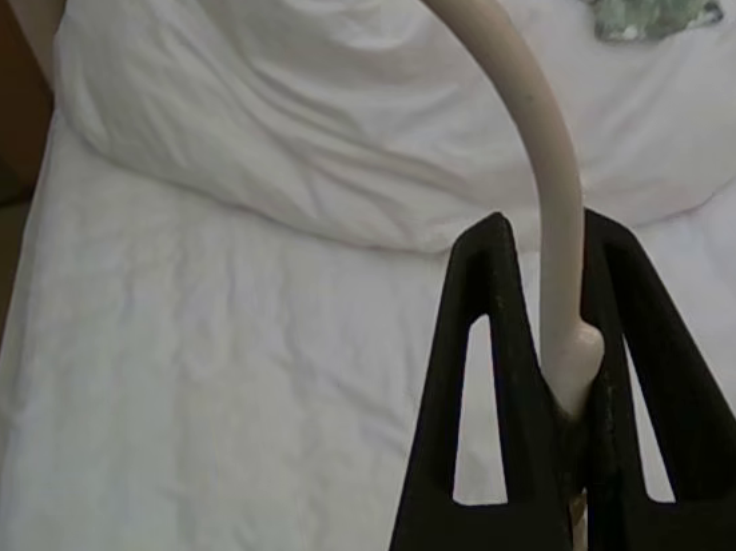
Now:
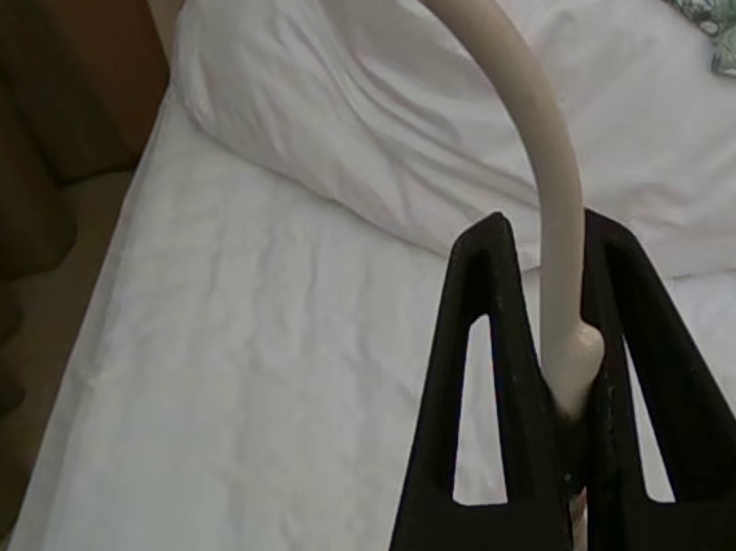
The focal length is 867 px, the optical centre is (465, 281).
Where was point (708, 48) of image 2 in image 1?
[590, 15]
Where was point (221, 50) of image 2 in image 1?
[105, 67]
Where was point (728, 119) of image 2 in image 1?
[618, 81]
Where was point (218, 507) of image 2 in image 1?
[167, 525]
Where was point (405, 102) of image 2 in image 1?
[301, 99]
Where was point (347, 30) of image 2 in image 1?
[234, 33]
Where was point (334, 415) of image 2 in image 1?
[272, 417]
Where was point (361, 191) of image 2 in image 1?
[268, 193]
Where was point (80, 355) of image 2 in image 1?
[1, 395]
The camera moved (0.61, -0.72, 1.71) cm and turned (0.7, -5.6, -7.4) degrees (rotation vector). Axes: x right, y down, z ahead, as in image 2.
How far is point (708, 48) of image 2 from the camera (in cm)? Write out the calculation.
Match in image 1: (590, 15)
Lens distortion: small
Corrected for the turn = (590, 15) rotated by (-0.7, 5.6, 7.4) degrees = (711, 45)
Disparity in x = 711 − 708 = 3 px, too small to triangulate
Estimated depth ≈ 89.4 cm
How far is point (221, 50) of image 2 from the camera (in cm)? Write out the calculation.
Match in image 1: (105, 67)
Lens distortion: small
Corrected for the turn = (105, 67) rotated by (-0.7, 5.6, 7.4) degrees = (230, 47)
Disparity in x = 230 − 221 = 9 px, too small to triangulate
Estimated depth ≈ 116.9 cm
